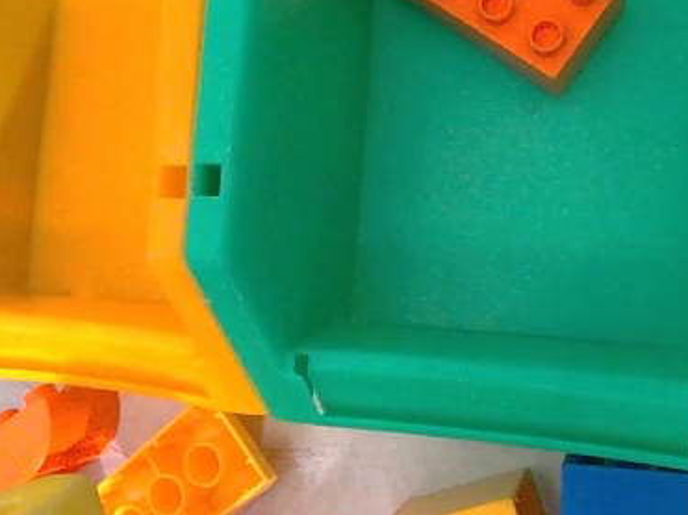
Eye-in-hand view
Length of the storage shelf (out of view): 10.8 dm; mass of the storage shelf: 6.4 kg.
How far in front of the end effector tip, along its axis, is the green bin located at [505, 382]? (in millimeters)
=> approximately 63 millimeters
Do we move right or left to line up with the green bin located at [505, 382]?
=> right
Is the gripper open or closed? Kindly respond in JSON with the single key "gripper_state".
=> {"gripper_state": "not visible"}
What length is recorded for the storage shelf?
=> 10.8 dm
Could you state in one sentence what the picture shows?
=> The picture shows a close view from above of adjoining plastic containers with colourful toy building bricks in and around them.
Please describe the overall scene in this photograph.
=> Two open plastic containers, one yellow-orange and one green, stand side by side on a pale surface. An orange-red toy brick with round studs lies inside the green container. Further coloured plastic pieces, including yellow, orange-red and blue ones, are visible along the lower edge of the view.
